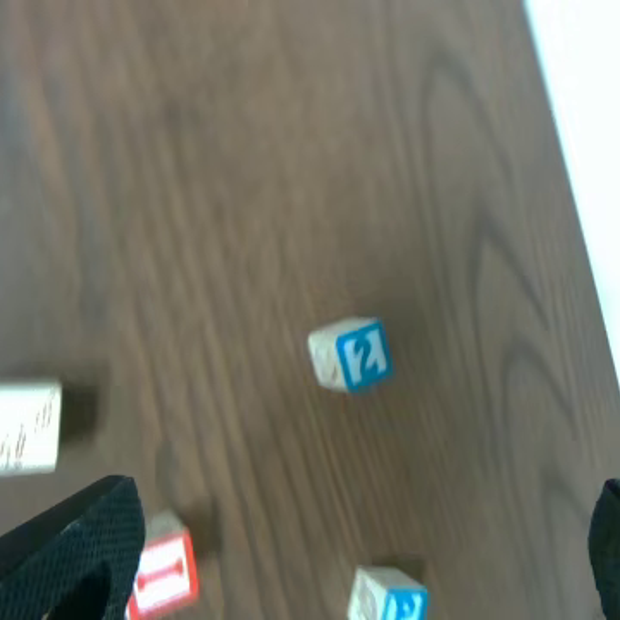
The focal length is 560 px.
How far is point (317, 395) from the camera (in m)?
0.31
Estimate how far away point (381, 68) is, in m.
0.33
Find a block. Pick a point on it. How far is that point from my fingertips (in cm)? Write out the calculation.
Where the fingertips would meet: pixel (356, 508), depth ≈ 9.5 cm
Block: pixel (348, 347), depth ≈ 28.7 cm
Forward = object depth - fingertip depth = 28.7 - 9.5 = 19.2 cm
Right of the fingertips ≈ -0.6 cm
Down from the fingertips ≈ -1.5 cm
Straight-line distance = sqrt(forward^2 + right^2 + down^2) = sqrt(19.2^2 + (-0.6)^2 + (-1.5)^2) = 19.3 cm
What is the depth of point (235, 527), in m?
0.29
